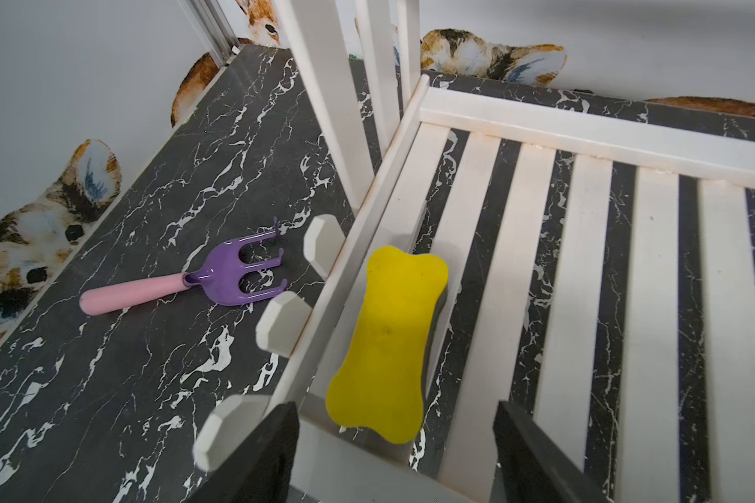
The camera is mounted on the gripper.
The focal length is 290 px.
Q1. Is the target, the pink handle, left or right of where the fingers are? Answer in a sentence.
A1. The answer is left.

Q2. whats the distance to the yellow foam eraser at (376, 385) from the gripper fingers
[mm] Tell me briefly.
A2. 22 millimetres away.

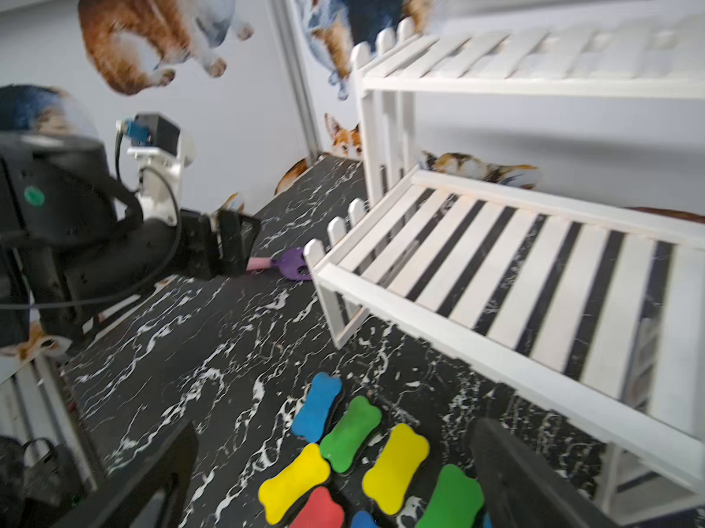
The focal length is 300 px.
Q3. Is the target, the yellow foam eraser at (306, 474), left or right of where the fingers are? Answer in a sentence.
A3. The answer is left.

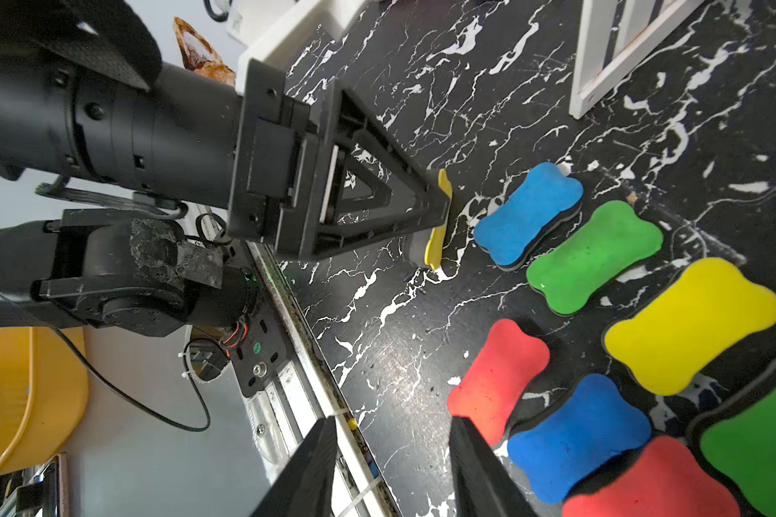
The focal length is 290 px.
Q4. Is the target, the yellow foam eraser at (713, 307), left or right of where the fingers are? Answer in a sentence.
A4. The answer is right.

